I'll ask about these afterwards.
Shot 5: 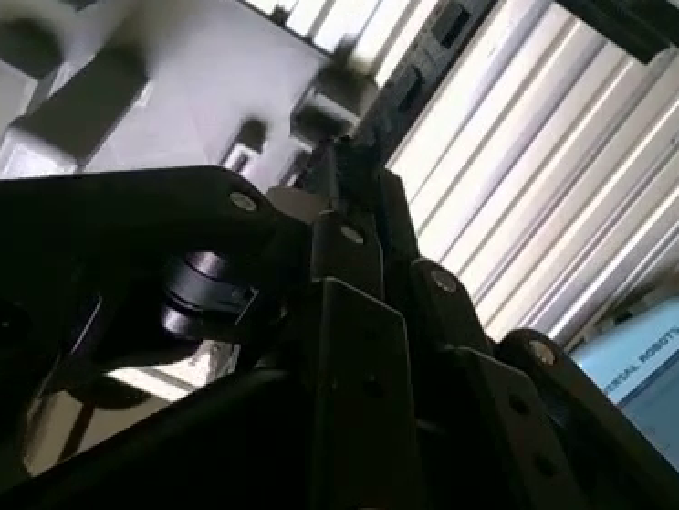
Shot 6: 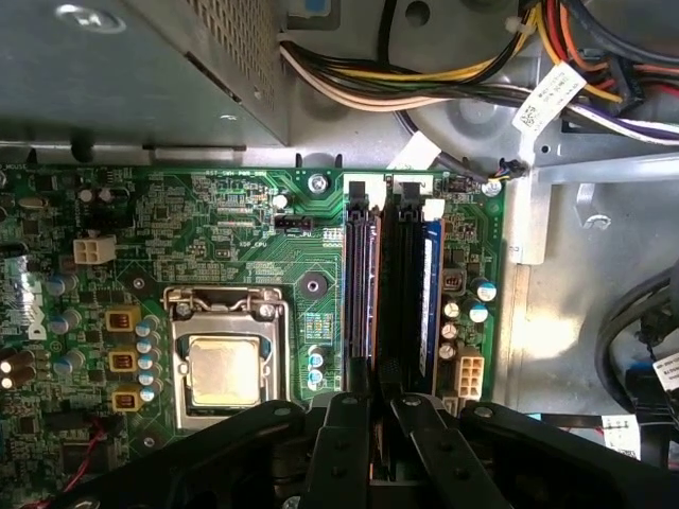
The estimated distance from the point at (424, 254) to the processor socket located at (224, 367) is 4 in.
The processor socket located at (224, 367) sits 7 in from the camera.
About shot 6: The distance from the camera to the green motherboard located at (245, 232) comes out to 7 in.
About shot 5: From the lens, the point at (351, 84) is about 16 in away.
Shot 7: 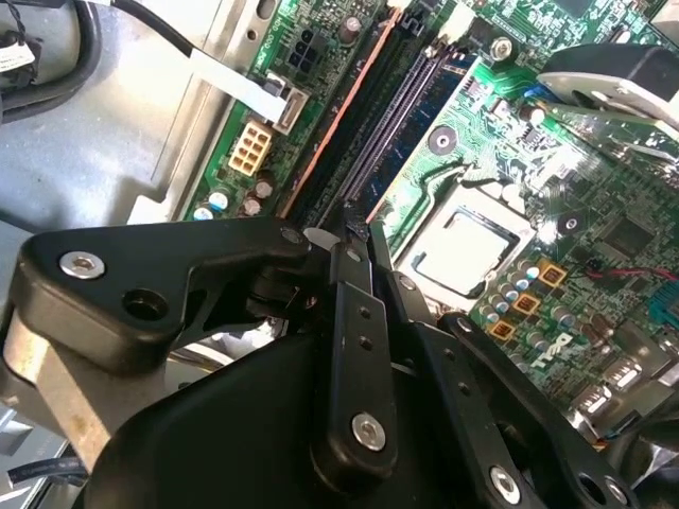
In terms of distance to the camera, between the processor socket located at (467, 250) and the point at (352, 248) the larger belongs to the processor socket located at (467, 250).
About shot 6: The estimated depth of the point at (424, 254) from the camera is 6 in.
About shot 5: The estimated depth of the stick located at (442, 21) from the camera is 6 in.
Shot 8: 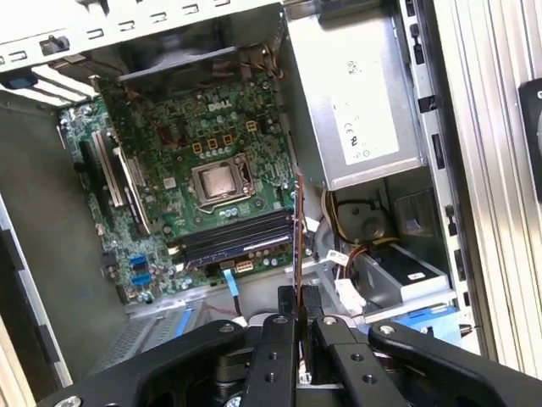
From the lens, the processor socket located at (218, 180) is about 15 in away.
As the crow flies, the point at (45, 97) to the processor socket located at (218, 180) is 8 in.
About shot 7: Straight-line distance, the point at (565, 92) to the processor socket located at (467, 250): 3 in.
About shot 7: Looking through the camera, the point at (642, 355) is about 9 in away.
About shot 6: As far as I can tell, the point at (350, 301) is 7 in from the camera.
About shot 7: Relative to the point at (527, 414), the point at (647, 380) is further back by 5 in.
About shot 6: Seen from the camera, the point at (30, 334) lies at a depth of 7 in.
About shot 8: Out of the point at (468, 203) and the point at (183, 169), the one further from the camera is the point at (183, 169).
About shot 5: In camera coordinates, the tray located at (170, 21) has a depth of 15 in.
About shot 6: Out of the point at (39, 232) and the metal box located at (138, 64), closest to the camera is the metal box located at (138, 64).
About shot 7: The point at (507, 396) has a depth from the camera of 4 in.
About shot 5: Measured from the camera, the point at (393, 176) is 6 in away.
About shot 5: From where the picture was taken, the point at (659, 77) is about 16 in away.
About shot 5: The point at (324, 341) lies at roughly 3 in from the camera.
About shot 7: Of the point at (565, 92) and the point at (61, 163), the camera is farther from the point at (61, 163).
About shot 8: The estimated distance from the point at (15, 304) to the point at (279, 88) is 13 in.
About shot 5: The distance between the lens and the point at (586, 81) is 16 in.
